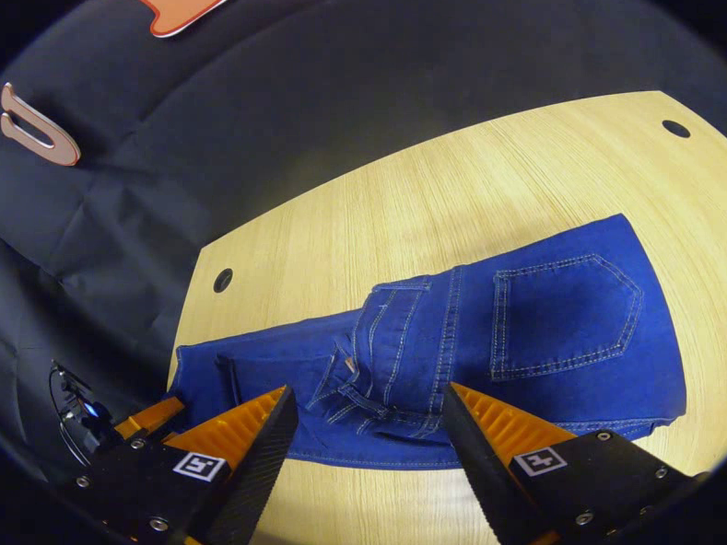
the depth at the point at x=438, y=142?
438mm
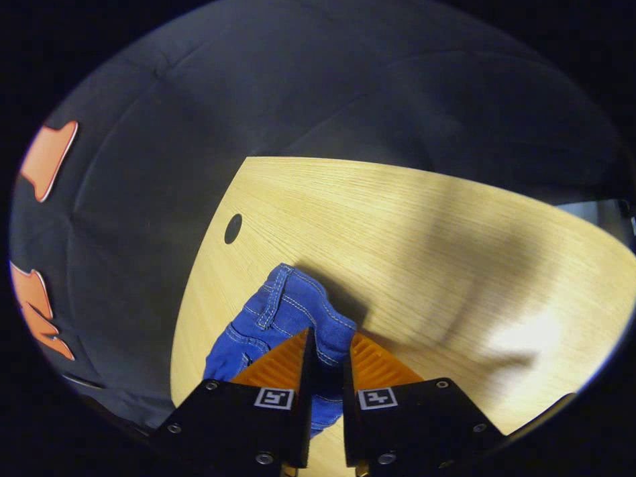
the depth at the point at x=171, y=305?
449mm
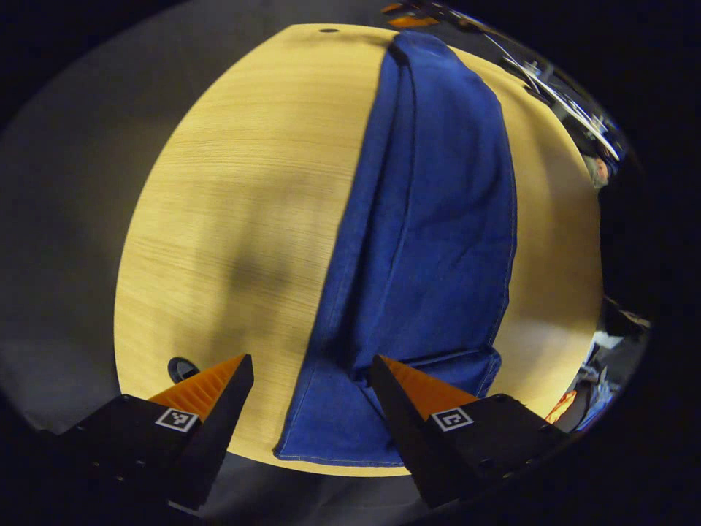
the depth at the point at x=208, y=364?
173mm
